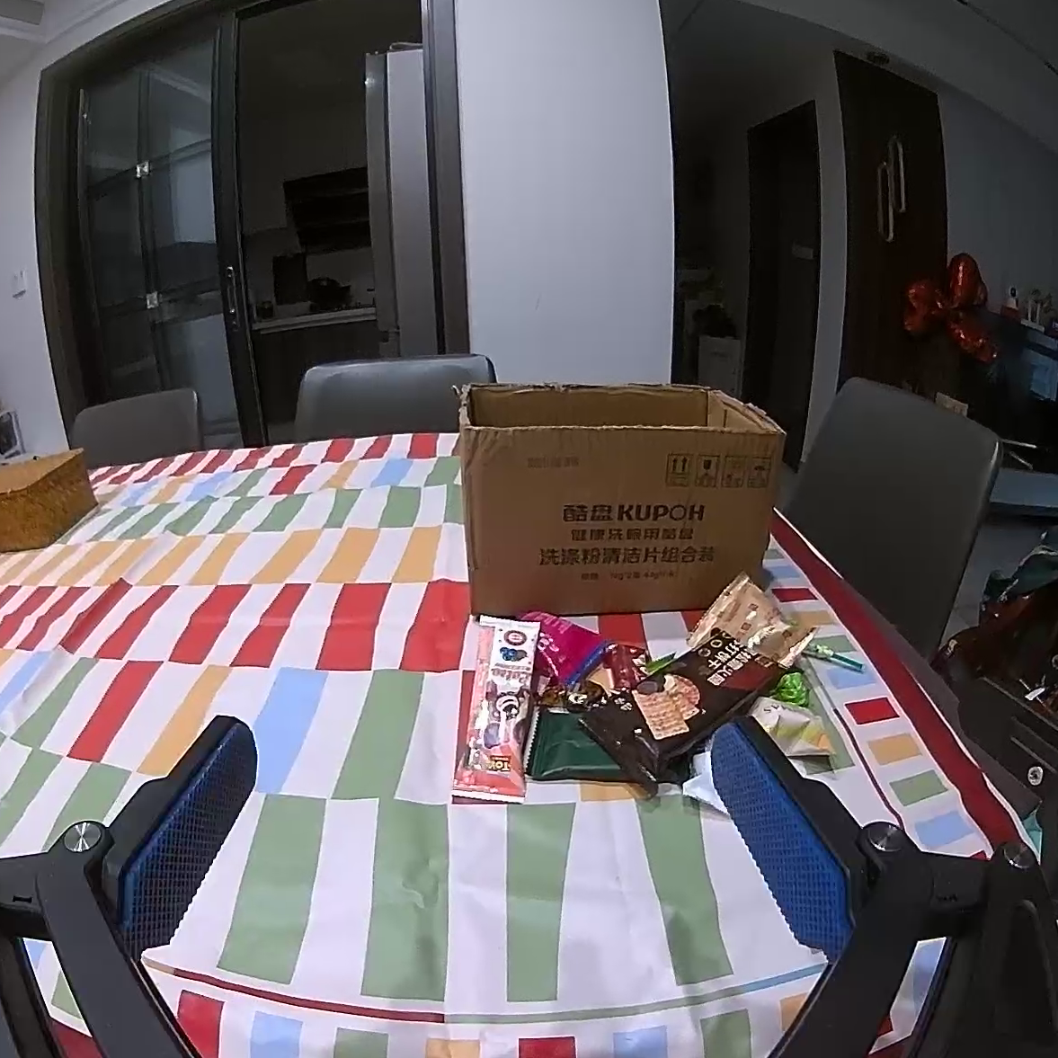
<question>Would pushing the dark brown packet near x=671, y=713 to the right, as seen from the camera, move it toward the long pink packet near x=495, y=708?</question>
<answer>no</answer>
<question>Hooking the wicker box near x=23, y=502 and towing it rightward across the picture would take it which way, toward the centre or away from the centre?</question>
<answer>toward the centre</answer>
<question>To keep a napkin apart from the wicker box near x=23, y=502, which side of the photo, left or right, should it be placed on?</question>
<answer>right</answer>
